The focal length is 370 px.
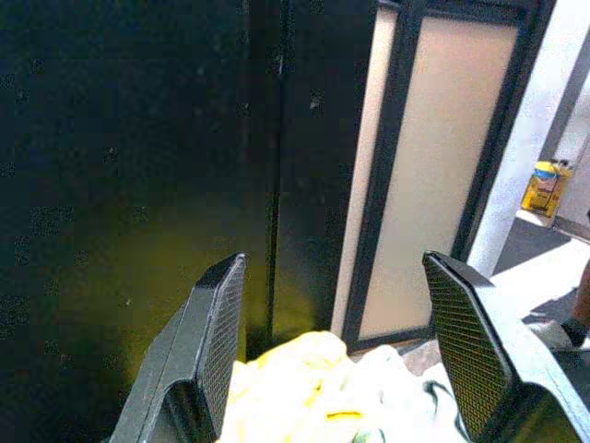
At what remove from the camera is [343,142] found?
36.2 centimetres

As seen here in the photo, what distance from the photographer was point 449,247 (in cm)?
103.7

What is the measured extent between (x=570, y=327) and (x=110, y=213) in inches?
54.25

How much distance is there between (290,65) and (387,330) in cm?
94.2

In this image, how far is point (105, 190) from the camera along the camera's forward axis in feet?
0.85

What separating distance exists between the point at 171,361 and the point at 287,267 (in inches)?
12.51

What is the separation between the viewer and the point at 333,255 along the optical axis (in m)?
0.42

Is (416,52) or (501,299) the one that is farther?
(416,52)

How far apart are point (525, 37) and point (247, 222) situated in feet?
2.77

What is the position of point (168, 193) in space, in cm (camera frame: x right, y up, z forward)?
(-9.7, 2.0, 28.6)

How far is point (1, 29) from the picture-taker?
19.7cm

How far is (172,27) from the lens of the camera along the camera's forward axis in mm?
240

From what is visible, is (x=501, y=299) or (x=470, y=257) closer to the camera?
(x=501, y=299)

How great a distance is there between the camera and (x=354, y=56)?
32.8 centimetres

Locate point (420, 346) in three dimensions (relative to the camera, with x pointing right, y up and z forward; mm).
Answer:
(389, -392, 1140)

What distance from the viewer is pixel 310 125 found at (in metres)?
0.33

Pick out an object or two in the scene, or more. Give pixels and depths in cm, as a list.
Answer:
- yellow garment (305,388): 33.9 cm
- beige door panel (433,184): 90.3 cm

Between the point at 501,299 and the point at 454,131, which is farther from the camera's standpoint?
the point at 454,131
